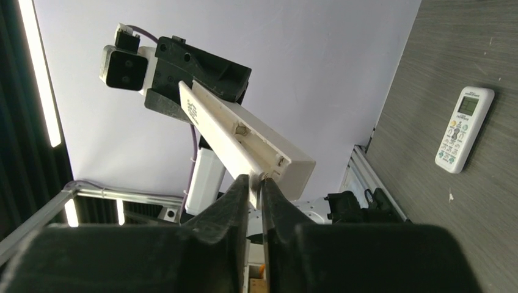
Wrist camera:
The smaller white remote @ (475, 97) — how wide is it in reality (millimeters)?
44 mm wide.
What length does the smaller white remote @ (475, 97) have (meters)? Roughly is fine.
Somewhere around 0.13 m.
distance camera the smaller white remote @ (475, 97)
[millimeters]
The depth is 381 mm.
